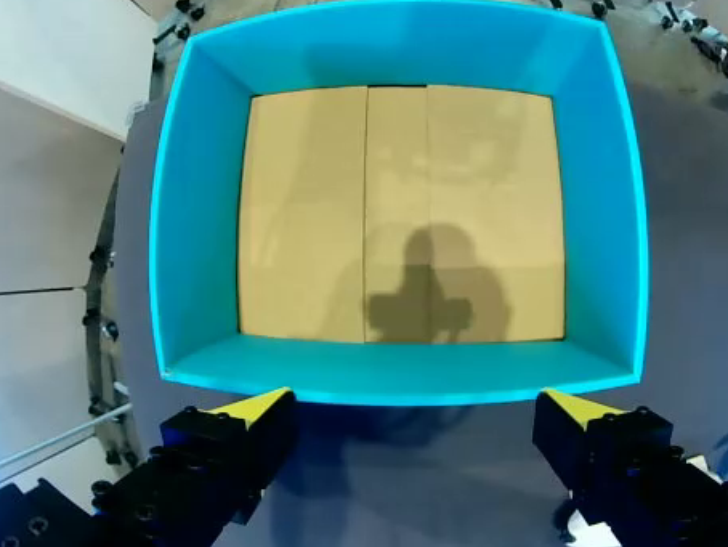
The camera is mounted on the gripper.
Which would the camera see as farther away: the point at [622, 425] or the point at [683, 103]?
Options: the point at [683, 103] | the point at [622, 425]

the point at [683, 103]

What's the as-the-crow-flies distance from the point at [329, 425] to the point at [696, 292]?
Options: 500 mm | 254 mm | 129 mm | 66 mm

500 mm

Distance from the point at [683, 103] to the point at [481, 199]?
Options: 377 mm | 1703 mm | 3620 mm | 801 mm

377 mm

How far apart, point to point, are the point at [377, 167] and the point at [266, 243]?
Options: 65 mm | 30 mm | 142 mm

142 mm

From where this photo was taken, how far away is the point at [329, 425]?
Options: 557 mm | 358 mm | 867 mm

358 mm

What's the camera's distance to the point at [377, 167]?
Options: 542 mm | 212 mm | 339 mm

339 mm

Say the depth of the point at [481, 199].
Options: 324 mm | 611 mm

324 mm

